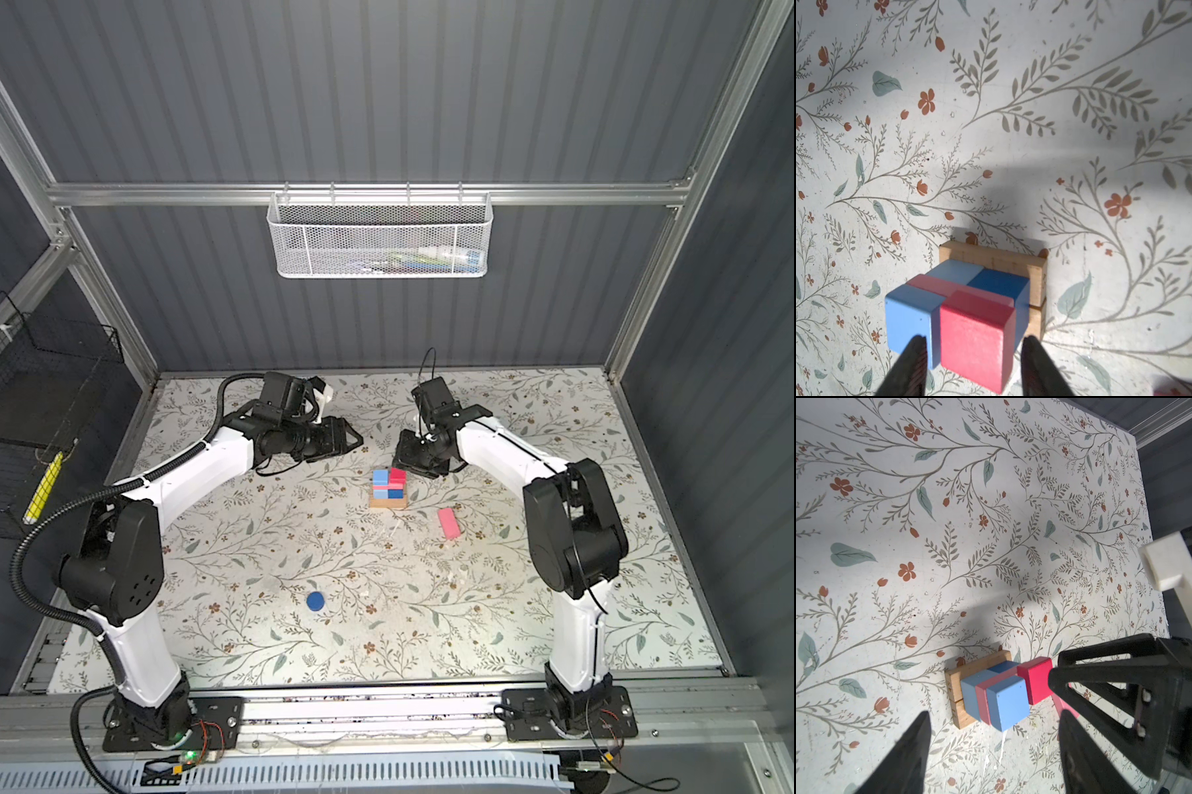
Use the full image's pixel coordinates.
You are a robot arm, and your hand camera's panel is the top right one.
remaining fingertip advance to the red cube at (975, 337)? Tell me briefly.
About 0.8 cm along the axis.
